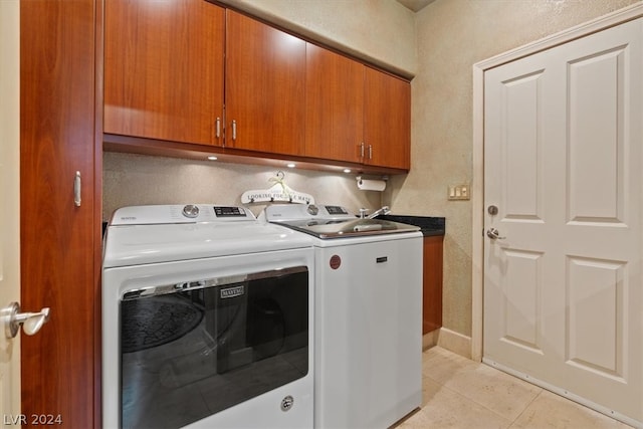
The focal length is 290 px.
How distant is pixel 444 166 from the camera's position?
88.0 inches

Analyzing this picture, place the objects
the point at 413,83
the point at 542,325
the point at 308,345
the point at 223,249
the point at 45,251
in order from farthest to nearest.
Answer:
the point at 413,83 → the point at 542,325 → the point at 308,345 → the point at 223,249 → the point at 45,251

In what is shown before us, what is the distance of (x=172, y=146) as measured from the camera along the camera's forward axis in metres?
1.41

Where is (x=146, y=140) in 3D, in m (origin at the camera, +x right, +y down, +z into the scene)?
(-0.80, -0.34, 1.34)

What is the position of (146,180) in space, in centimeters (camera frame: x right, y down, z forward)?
(-97, -19, 162)

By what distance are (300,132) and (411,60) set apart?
1267 mm

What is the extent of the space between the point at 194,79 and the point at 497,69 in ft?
6.18

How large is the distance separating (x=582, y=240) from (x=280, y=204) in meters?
1.78

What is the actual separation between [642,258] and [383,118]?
5.46 feet

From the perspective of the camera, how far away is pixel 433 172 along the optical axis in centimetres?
231

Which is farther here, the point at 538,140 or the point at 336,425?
the point at 538,140

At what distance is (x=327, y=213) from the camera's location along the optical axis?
208 centimetres

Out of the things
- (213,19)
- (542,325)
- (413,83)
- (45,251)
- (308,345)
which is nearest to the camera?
(45,251)

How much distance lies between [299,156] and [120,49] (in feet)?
3.20

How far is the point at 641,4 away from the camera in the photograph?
1434 millimetres

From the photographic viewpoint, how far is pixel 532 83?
5.91 feet

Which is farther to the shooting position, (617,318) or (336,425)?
(617,318)

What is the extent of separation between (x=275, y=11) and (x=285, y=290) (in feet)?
4.94

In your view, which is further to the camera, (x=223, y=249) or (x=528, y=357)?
(x=528, y=357)

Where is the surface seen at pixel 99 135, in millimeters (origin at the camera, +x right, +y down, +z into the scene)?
(-652, -234, 865)

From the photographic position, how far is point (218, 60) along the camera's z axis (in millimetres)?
1486

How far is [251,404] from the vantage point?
109 cm

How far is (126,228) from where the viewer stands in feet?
4.21
